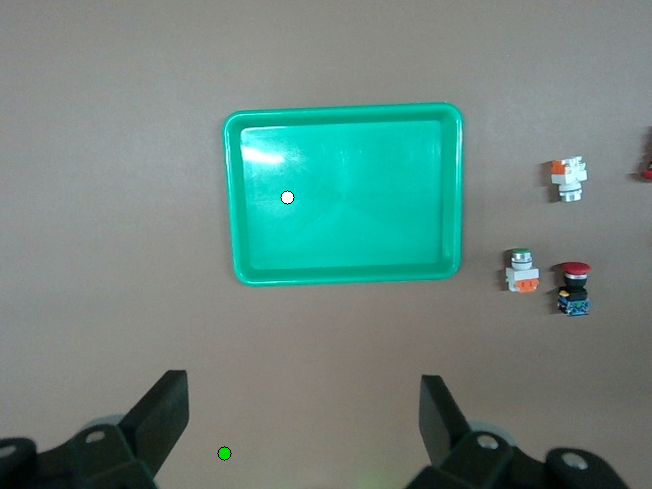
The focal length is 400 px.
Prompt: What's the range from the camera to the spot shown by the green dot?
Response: Roughly 67.0 centimeters

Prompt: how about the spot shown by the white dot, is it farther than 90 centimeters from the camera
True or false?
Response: False

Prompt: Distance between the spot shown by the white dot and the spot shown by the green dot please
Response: Roughly 45.0 centimeters

